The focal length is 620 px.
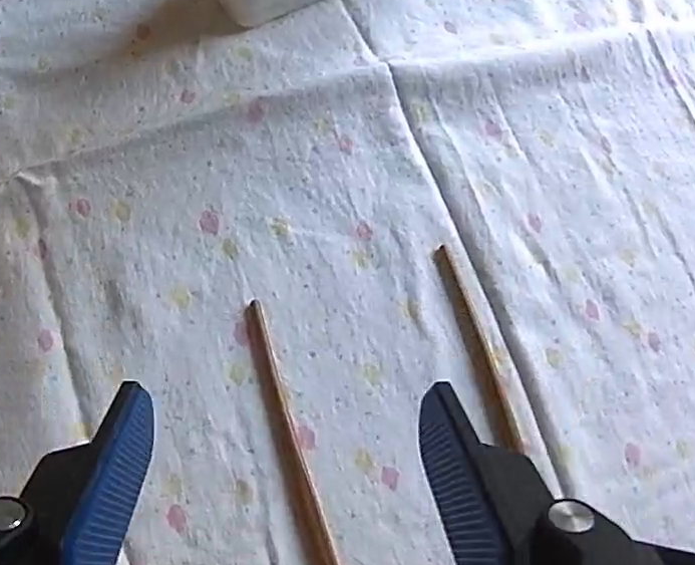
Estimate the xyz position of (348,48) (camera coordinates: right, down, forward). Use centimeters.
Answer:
(0.2, -11.8, 29.8)

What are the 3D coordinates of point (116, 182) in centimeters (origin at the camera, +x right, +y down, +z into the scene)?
(-10.3, -4.5, 26.2)

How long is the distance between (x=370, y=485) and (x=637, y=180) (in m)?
0.208

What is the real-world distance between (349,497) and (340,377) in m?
0.050

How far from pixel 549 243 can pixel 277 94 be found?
0.146 metres

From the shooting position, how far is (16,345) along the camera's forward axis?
235mm

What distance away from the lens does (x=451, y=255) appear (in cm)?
27.5

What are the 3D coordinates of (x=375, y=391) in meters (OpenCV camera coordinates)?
(0.012, 0.045, 0.254)

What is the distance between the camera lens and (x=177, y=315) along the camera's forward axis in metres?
0.250

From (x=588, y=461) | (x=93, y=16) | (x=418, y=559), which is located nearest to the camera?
(x=418, y=559)

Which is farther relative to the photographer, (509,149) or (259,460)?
(509,149)

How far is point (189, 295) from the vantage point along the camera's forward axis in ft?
0.833

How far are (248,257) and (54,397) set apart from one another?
0.335 feet

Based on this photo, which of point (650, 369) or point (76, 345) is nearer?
point (76, 345)

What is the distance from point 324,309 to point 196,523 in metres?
0.104

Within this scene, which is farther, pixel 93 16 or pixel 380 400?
pixel 93 16

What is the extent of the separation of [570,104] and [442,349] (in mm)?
154

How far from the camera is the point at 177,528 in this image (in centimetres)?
22.7

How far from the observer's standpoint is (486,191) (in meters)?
0.285

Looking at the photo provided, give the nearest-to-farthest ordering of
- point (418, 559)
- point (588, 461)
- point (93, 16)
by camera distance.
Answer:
point (418, 559), point (588, 461), point (93, 16)

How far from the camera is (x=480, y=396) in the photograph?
10.23 inches

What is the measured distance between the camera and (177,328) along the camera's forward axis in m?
0.249

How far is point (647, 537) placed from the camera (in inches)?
9.90
